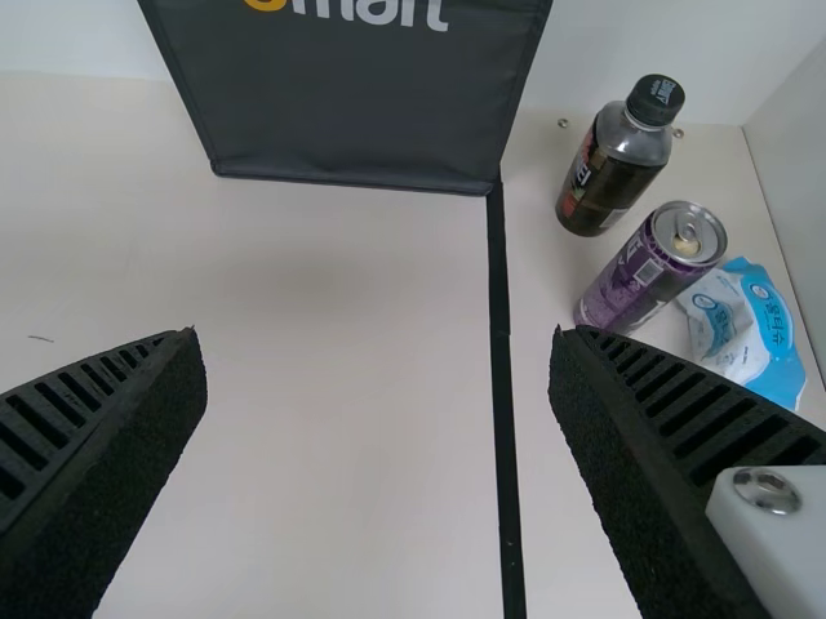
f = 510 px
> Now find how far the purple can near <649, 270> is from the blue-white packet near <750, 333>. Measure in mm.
128 millimetres
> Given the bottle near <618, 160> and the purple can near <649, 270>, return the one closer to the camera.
the purple can
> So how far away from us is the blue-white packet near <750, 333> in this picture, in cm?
41.5 centimetres
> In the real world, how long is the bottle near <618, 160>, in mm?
167 millimetres
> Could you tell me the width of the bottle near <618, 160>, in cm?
7.1 centimetres
